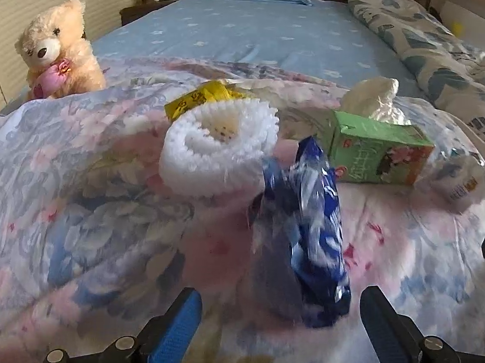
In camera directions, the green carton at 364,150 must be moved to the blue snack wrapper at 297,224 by 5.5 cm left, 5.3 cm down and 6.6 cm back.
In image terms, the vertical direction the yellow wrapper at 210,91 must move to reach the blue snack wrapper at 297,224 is down.
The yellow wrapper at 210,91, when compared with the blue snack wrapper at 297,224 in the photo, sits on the left.
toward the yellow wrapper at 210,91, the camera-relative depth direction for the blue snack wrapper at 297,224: farther
